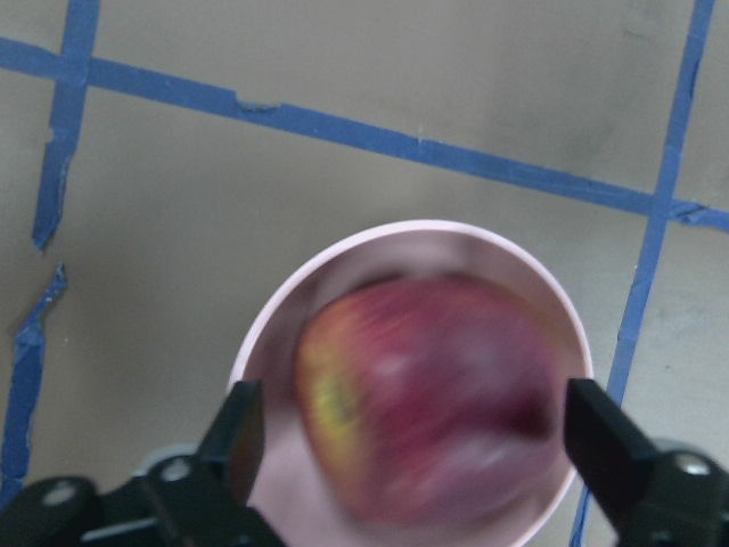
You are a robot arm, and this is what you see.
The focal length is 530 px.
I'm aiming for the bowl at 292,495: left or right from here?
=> Left, judging by the image.
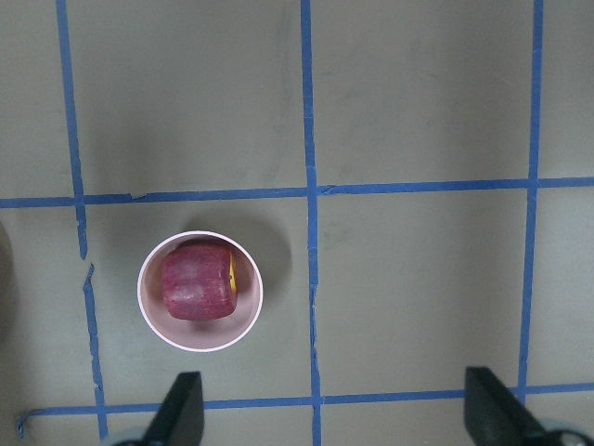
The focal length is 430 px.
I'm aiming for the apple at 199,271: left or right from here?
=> Left, judging by the image.
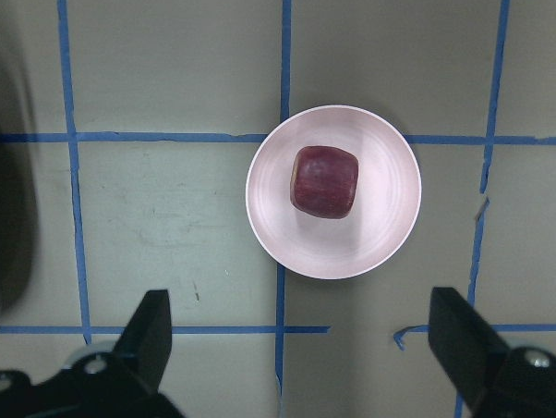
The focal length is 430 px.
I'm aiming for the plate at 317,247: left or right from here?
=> Right, judging by the image.
